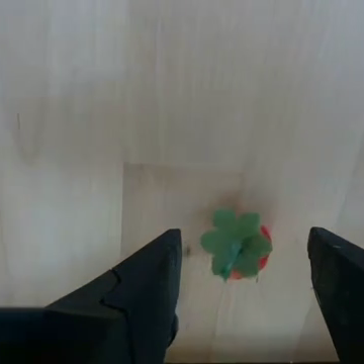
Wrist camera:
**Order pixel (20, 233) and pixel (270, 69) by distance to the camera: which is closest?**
pixel (270, 69)

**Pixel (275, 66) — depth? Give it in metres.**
0.117m

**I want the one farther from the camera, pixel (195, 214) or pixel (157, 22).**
pixel (195, 214)

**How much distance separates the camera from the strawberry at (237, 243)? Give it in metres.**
0.127m

